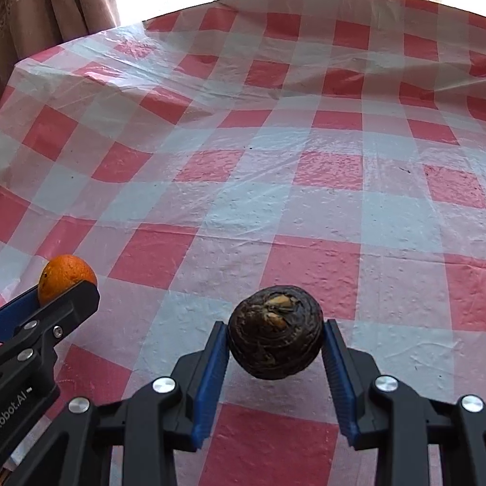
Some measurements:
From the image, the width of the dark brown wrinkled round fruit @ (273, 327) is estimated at 3.7 centimeters.
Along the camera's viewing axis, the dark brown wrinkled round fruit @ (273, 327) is 10.8 centimeters out.
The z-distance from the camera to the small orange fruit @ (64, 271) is 12.3 centimeters.
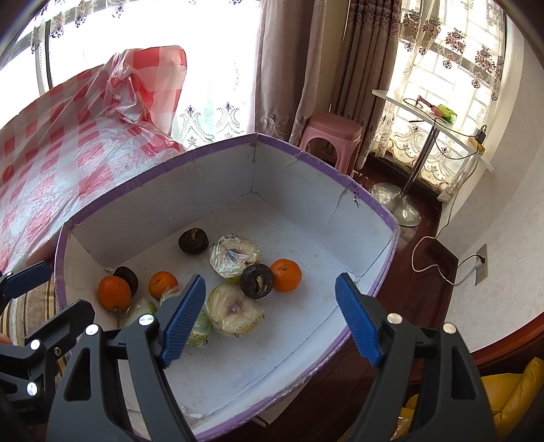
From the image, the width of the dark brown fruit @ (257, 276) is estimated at 3.6 centimeters.
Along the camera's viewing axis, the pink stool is 92.0 centimeters out.
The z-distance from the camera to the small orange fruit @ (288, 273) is 23.9 centimeters.
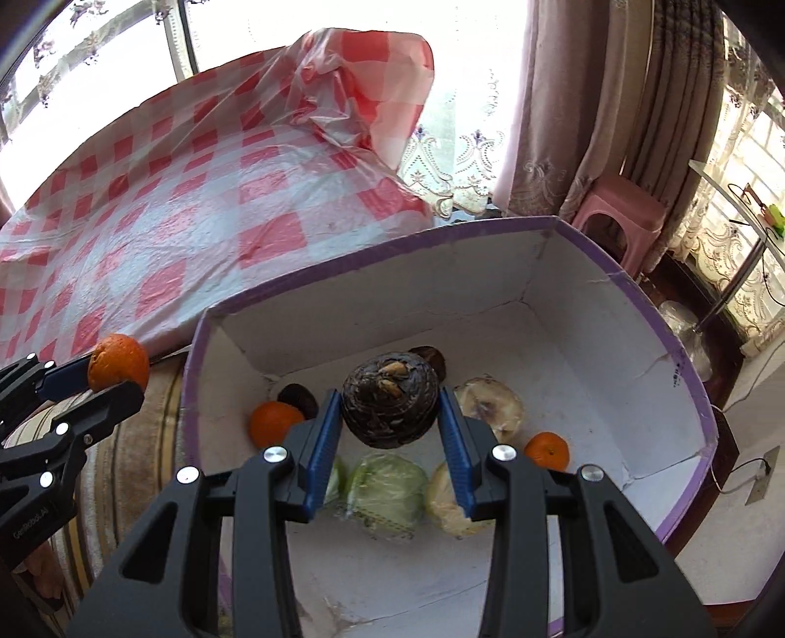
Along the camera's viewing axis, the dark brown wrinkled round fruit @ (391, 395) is 10.8 centimeters out.
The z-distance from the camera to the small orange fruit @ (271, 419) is 19.9 centimeters.
